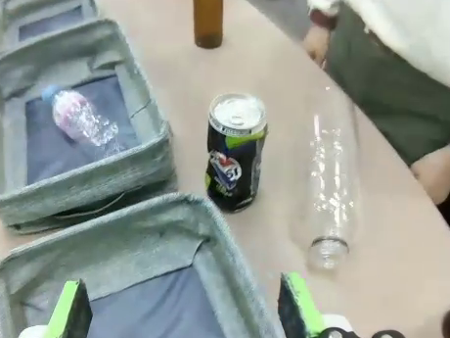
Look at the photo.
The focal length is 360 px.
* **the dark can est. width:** 5 cm
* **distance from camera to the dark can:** 34 cm
